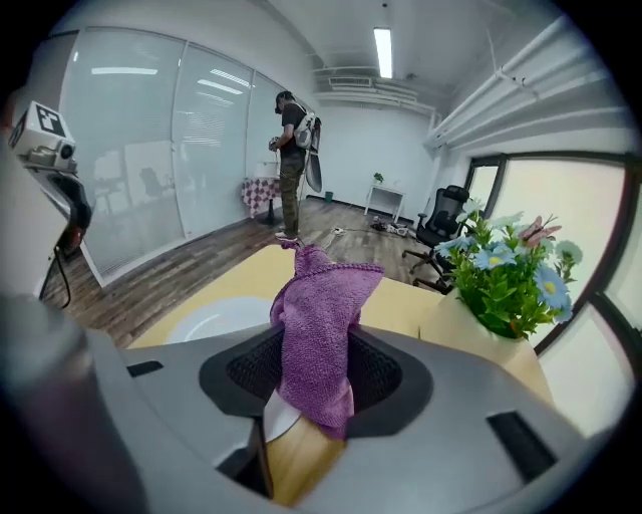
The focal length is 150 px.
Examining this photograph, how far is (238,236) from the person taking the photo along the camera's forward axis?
74.46 inches

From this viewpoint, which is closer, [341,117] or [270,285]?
[270,285]

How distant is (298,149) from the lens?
56.11 inches

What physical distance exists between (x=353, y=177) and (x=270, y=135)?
2327mm

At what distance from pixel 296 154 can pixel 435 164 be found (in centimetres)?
316.2

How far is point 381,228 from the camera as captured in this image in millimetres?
2766

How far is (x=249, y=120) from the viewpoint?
172.5 cm

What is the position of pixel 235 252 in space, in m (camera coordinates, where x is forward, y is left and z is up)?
(1.567, 0.904, 0.004)

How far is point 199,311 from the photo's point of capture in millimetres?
144

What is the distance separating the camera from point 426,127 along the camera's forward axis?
244.7 centimetres

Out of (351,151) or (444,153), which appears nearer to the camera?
(444,153)

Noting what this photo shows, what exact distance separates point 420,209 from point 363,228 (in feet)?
5.813

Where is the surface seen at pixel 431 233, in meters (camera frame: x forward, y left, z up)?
(1.649, -1.456, 0.246)

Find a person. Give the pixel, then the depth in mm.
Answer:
(292, 166), 1493 mm

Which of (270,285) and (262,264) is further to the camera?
(262,264)

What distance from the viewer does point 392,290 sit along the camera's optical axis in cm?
23.8

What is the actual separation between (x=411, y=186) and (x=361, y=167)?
1.342m

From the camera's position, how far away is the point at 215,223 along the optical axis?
1.936 m

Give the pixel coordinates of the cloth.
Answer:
(319, 326)
